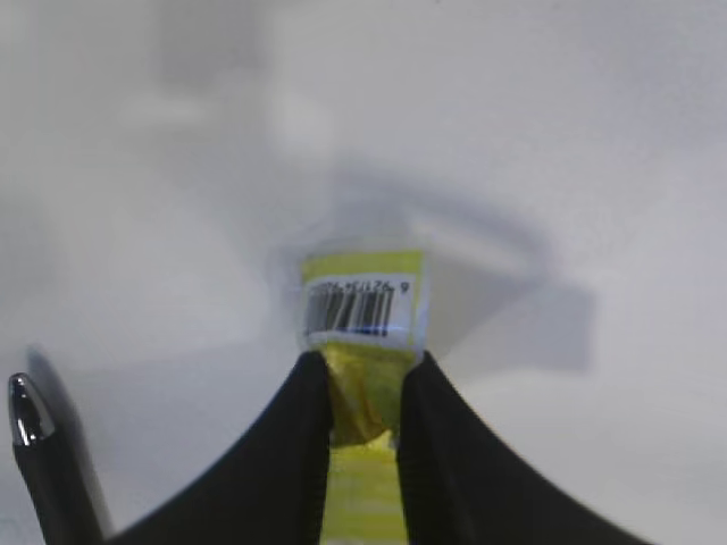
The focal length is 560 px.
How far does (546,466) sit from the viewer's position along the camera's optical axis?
138mm

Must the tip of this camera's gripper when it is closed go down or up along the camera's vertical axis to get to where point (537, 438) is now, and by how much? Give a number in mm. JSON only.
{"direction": "down", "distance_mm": 20}

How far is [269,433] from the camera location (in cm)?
8.5

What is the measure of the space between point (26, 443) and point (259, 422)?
84 mm

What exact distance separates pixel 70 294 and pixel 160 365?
0.089 ft

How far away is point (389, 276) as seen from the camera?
0.372ft

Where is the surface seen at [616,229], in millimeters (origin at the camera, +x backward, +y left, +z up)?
(-121, -54, 5)

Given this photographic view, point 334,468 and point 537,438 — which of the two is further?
point 537,438

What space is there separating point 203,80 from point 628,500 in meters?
0.14

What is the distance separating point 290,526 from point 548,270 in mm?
83

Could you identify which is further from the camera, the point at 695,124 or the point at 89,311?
the point at 89,311

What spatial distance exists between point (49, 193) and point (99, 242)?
1.5 cm

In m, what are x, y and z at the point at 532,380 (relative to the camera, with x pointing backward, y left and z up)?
(-0.132, -0.039, -0.031)

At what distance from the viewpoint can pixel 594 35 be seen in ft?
0.37

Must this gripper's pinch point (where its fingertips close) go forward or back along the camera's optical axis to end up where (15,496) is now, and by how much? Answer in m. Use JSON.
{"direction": "forward", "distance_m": 0.031}

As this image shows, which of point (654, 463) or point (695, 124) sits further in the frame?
point (654, 463)

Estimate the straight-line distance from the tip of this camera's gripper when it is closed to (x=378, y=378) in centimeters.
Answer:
1.6

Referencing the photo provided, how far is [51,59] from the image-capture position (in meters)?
0.12

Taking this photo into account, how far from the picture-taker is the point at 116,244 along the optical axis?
0.13 m

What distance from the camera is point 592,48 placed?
0.368ft

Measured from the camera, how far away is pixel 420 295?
0.11 m

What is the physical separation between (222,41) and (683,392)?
0.13 meters

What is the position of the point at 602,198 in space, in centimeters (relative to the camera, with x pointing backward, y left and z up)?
(-12.0, -5.1, 1.1)

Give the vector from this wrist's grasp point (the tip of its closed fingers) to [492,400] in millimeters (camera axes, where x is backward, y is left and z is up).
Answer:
(-13, -32, -10)

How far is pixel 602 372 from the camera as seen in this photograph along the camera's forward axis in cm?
13.1
